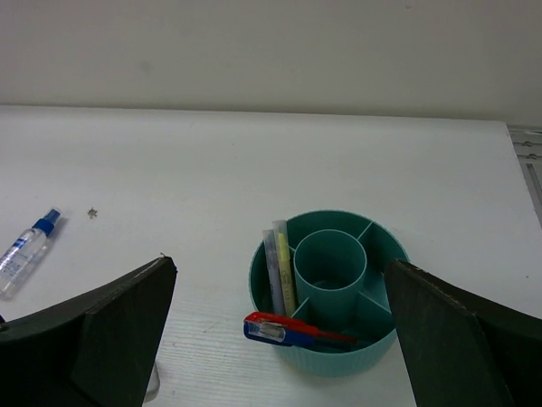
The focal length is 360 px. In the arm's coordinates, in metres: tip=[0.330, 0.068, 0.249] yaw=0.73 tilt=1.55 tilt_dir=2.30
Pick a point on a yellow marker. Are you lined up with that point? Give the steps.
Yellow marker: pixel (279, 226)
Where the gripper would land if it went straight down: (303, 405)
Offset right in the picture ≈ -0.013 m
Offset up in the picture ≈ 0.131 m
Picture right, in the arm's axes = (cos(yaw), sin(yaw)) = (cos(0.73), sin(0.73)) = (0.745, 0.667)
Picture up, in the arm's axes = (-sin(yaw), cos(yaw)) = (-0.667, 0.745)
Move = offset right × picture right + offset up × picture up = -0.013 × (0.745, 0.667) + 0.131 × (-0.667, 0.745) = (-0.097, 0.089) m
New position = tip + move = (0.330, 0.068) + (-0.097, 0.089) = (0.233, 0.157) m
Length of the move = √((-0.097)² + 0.089²) = 0.132 m
Lined up (within 0.02 m)? 0.132 ≥ 0.02, so no
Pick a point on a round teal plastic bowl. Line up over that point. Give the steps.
Round teal plastic bowl: pixel (374, 319)
Where the gripper would land if it went straight down: (303, 405)
Offset right in the picture ≈ 0.069 m
Offset up in the picture ≈ 0.053 m
Picture right, in the arm's axes = (cos(yaw), sin(yaw)) = (cos(0.73), sin(0.73)) = (0.745, 0.667)
Picture up, in the arm's axes = (-sin(yaw), cos(yaw)) = (-0.667, 0.745)
Move = offset right × picture right + offset up × picture up = 0.069 × (0.745, 0.667) + 0.053 × (-0.667, 0.745) = (0.016, 0.086) m
New position = tip + move = (0.330, 0.068) + (0.016, 0.086) = (0.346, 0.154) m
Length of the move = √(0.016² + 0.086²) = 0.087 m
Lined up to begin with (within 0.02 m)? 0.087 ≥ 0.02, so no
